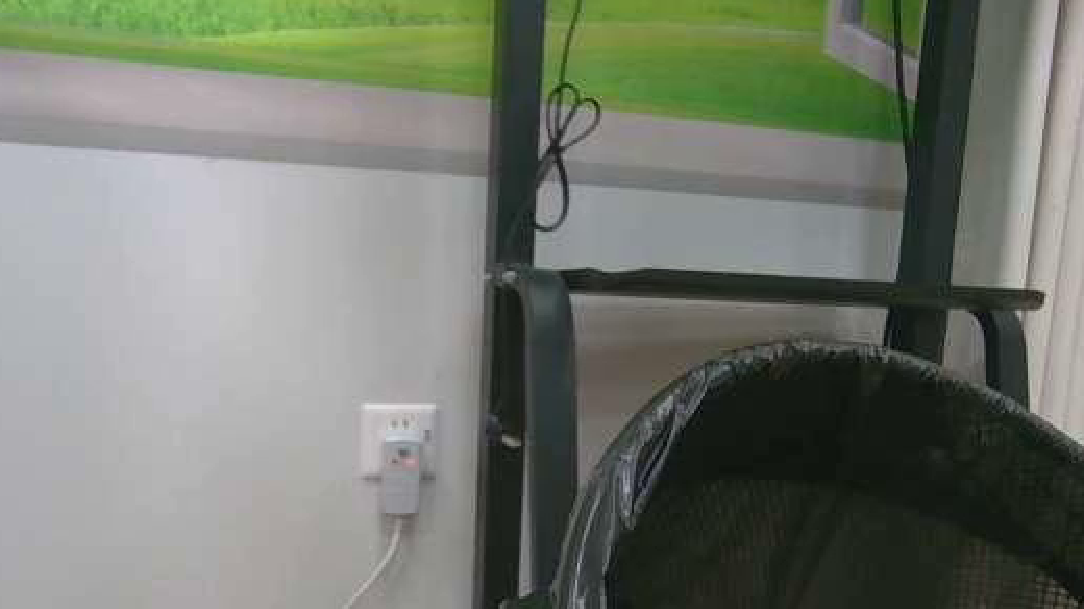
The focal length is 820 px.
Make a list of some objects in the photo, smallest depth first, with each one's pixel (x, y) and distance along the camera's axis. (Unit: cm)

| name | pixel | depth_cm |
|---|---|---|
| white power adapter | [401, 466] | 91.8 |
| white wall socket | [380, 422] | 93.4 |

